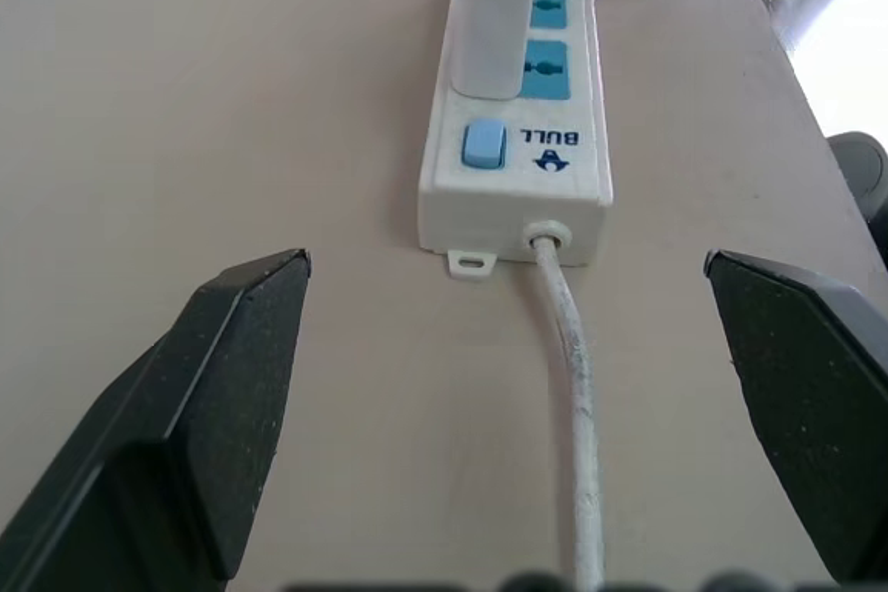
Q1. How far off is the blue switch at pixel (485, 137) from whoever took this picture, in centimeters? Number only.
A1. 18.5

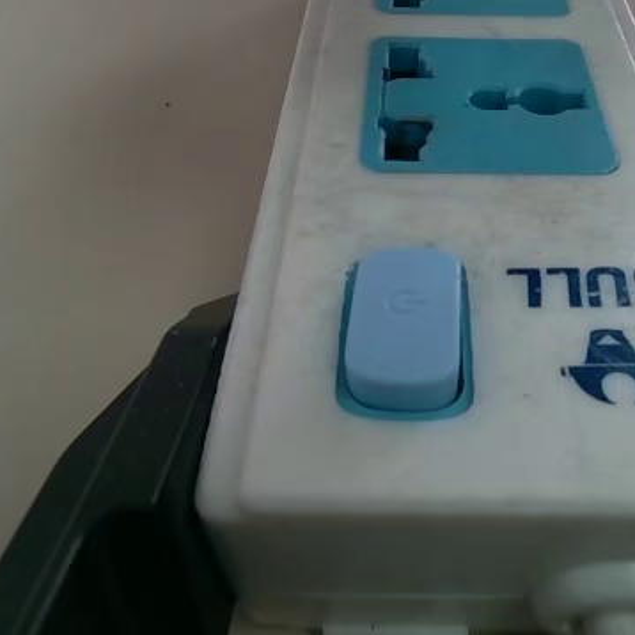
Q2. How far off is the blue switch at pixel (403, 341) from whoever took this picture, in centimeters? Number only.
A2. 6.6

